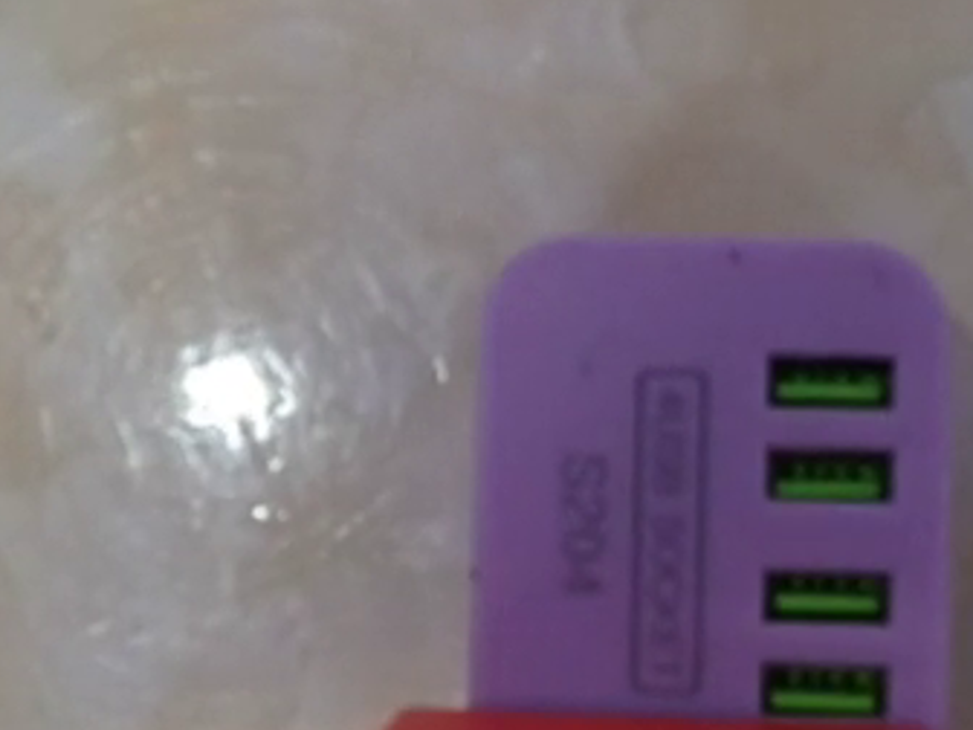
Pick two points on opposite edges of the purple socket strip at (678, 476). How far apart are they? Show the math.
Physical size ≈ 4.8 cm
Edges: (482, 469), (951, 487)
Size in pixels = √((951 - 482)² + (487 - 469)²) = 469 px
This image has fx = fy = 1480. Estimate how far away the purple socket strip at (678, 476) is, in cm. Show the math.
Depth = focal length × physical size / size in pixels = 1480 × 4.8 / 469 = 15.1 cm
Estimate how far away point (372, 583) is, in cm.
18.1
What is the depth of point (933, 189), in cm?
17.7
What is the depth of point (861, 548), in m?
0.146
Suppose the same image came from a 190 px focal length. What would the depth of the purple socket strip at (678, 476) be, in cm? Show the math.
Depth = focal length × physical size / size in pixels = 190 × 4.8 / 469 = 1.9 cm
